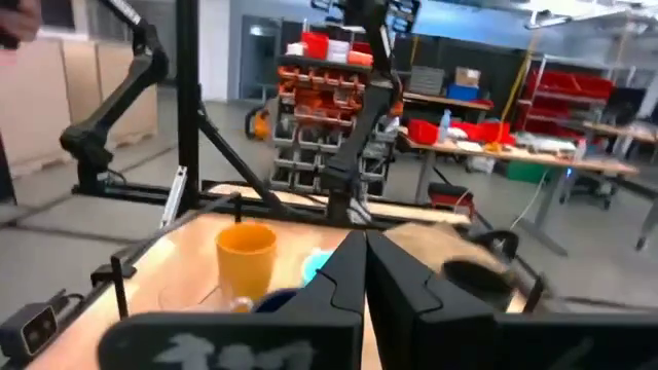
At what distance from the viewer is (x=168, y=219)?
0.716 meters

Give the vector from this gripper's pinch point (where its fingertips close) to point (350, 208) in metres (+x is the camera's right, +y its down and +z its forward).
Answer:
(0.037, 0.031, 0.700)

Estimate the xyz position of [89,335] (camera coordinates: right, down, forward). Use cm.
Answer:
(-31.3, 19.3, 43.0)

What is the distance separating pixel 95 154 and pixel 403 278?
0.894 metres

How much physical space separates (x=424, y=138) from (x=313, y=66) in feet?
2.975

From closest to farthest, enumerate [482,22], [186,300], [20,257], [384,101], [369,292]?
[369,292] → [186,300] → [384,101] → [20,257] → [482,22]

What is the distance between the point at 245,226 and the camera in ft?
1.506

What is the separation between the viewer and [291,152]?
7.959 feet

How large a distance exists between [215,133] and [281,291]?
492mm

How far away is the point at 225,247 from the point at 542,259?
2777mm

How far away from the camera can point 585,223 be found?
3344 millimetres

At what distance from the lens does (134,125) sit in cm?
393.9

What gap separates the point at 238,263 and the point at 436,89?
14.351 feet

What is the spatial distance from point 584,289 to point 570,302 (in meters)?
0.271

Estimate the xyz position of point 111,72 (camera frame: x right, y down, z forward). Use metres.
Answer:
(-2.273, -1.200, 3.428)

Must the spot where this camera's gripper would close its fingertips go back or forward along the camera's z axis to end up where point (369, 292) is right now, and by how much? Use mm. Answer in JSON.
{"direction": "back", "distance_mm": 20}

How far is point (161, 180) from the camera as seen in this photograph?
3.045m

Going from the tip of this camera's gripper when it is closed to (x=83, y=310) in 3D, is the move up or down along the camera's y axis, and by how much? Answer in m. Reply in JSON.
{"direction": "down", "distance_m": 0.156}

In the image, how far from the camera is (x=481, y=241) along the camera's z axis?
80.6 cm

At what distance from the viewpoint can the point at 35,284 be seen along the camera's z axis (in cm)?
163.9

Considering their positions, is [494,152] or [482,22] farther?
[482,22]

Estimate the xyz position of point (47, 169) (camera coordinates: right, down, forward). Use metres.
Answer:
(-2.578, -0.172, 3.007)

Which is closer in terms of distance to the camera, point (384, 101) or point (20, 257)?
point (384, 101)

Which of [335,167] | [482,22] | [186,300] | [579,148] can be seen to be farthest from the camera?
[482,22]

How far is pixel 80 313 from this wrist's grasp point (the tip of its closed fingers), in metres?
0.528

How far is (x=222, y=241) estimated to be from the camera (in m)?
0.431

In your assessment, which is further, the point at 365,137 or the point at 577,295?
the point at 577,295
